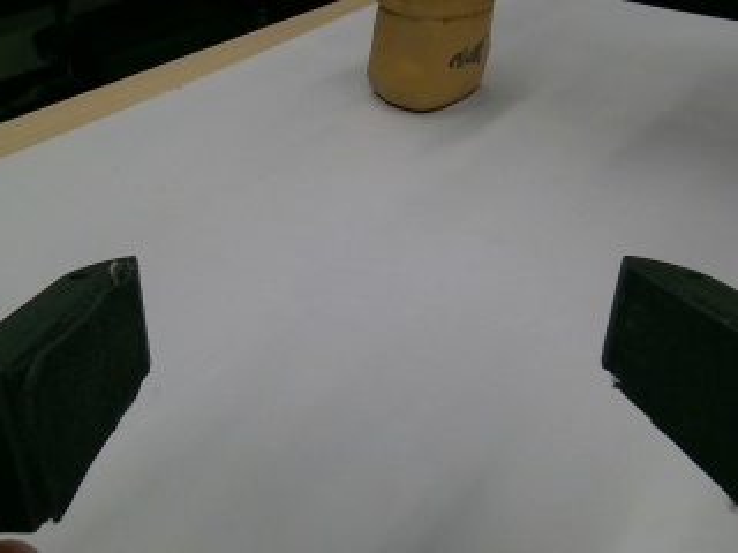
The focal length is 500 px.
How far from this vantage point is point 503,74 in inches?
15.10

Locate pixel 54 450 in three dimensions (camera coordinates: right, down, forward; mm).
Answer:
(-44, 24, 67)

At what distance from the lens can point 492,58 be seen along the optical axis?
40.6 centimetres

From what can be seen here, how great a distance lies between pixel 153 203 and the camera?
273 mm

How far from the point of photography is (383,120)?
33.5cm

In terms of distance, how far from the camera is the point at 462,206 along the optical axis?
271 mm

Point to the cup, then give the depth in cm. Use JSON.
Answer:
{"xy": [430, 51], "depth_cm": 31.2}

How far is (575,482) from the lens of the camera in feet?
0.55

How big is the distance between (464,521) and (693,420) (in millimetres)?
99

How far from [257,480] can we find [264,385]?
3.7cm

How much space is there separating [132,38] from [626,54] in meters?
1.00

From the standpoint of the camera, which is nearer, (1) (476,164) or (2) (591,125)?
(1) (476,164)

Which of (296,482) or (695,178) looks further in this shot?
(695,178)

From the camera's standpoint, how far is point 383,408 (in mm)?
185

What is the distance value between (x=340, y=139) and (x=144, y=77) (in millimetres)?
239

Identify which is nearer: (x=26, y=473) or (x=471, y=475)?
(x=26, y=473)

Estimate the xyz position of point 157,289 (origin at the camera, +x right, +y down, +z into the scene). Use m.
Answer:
(-0.098, 0.006, 0.227)

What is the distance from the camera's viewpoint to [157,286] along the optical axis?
22.8 cm
